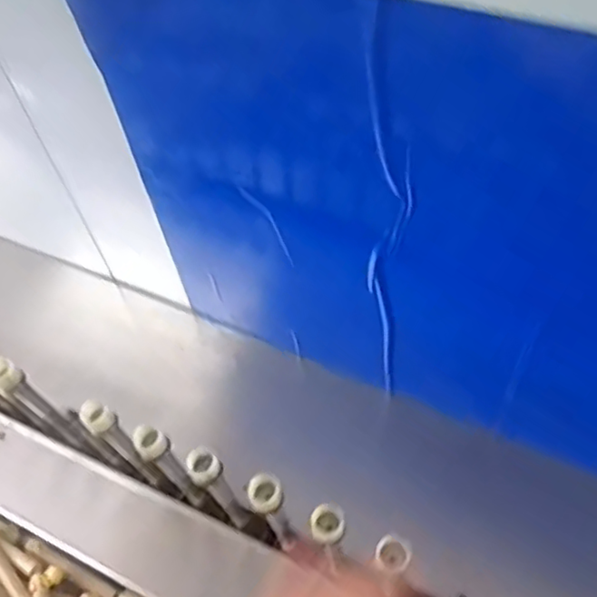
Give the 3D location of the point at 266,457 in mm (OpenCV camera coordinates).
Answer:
(-43, 214, 840)

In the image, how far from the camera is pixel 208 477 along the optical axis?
18.60 inches

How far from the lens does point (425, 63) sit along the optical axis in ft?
2.365

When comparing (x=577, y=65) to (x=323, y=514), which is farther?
(x=577, y=65)

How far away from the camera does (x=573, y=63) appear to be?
74.3 centimetres

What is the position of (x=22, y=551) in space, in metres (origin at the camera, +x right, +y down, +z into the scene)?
(-0.278, 0.254, 0.628)

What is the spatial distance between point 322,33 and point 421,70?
0.143 meters

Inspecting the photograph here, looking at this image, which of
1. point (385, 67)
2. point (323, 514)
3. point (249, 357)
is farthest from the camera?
point (249, 357)

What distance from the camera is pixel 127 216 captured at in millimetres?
1519

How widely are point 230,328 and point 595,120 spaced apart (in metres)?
0.518

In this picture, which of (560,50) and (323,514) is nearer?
(323,514)

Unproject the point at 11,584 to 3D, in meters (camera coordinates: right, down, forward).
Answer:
(-0.271, 0.270, 0.589)

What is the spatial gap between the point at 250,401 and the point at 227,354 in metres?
0.074

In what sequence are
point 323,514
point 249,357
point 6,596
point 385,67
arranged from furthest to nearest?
1. point 249,357
2. point 385,67
3. point 6,596
4. point 323,514

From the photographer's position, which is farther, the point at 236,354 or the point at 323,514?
the point at 236,354

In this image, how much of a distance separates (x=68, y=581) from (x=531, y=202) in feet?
2.307

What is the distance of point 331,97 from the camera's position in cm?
70.4

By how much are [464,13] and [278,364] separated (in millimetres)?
468

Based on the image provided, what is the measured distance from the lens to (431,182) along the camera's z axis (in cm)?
81.6

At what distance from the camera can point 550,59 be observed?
740 millimetres

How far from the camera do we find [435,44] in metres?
0.719

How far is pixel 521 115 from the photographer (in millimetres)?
774

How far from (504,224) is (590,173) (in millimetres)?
121
